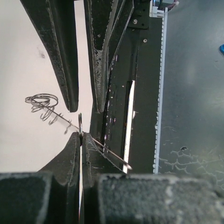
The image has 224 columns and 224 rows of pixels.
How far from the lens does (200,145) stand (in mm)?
497

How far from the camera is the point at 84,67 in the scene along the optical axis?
481mm

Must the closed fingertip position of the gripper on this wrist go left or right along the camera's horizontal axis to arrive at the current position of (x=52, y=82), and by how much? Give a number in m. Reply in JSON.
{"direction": "left", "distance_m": 0.119}

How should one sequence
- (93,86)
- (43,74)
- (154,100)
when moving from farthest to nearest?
(154,100) → (43,74) → (93,86)

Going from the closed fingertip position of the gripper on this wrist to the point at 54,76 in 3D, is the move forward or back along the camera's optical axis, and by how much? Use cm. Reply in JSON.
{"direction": "forward", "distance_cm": 31.8}

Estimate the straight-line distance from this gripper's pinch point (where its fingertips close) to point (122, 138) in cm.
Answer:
32.6

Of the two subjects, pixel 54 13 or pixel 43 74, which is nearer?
pixel 54 13

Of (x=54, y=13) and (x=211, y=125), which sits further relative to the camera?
(x=211, y=125)

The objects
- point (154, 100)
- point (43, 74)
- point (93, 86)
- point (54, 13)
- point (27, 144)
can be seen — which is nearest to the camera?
point (54, 13)

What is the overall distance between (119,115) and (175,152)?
154 mm

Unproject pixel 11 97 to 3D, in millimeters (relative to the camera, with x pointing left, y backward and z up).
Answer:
(234, -439, 33)

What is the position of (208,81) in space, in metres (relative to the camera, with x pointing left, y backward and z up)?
(-0.234, -0.527, 0.074)

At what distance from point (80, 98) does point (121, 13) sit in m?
0.35

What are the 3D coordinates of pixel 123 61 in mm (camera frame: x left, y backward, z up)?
(-26, -497, 122)

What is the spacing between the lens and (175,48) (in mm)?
525

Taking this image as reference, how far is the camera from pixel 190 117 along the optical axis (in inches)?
19.82

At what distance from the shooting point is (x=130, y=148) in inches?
18.39

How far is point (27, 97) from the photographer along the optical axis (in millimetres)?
446

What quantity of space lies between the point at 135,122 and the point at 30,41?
31.9cm

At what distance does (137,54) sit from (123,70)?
5.3cm

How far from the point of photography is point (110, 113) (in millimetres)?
471

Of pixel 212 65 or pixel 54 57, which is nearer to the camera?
pixel 54 57

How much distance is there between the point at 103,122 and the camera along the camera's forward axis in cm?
47.2

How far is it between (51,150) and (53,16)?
38.7 cm

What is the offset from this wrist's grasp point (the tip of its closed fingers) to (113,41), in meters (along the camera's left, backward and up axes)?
(-0.024, 0.016, 0.064)

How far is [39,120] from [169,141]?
0.996 ft

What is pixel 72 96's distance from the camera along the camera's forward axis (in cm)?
12.2
